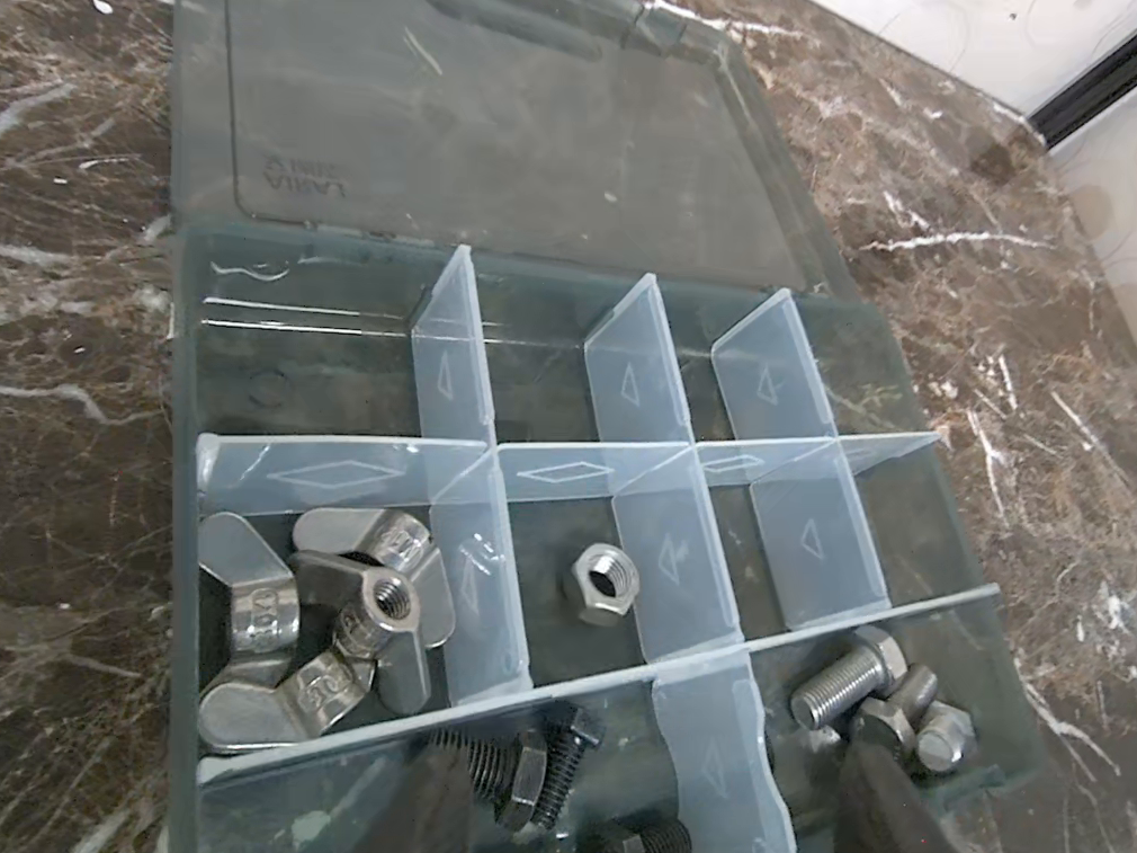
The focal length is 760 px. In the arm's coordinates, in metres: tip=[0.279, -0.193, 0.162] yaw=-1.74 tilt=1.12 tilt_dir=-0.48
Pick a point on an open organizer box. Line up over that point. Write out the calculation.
Open organizer box: pixel (187, 509)
Going straight down, the gripper lands at: (331, 848)
Error right in the picture ≈ -0.057 m
Error up in the picture ≈ 0.060 m
Picture right, in the arm's axes = (cos(yaw), sin(yaw)) = (cos(-1.74), sin(-1.74)) = (-0.168, -0.986)
Picture up, in the arm's axes = (-sin(yaw), cos(yaw)) = (0.986, -0.168)
Move = error right × picture right + error up × picture up = -0.057 × (-0.168, -0.986) + 0.060 × (0.986, -0.168) = (0.069, 0.046) m
Goal = tip + move = (0.279, -0.193) + (0.069, 0.046) = (0.348, -0.147) m
Distance to move = √(0.069² + 0.046²) = 0.083 m
Lined up before the move (within 0.02 m)? 0.083 ≥ 0.02, so no
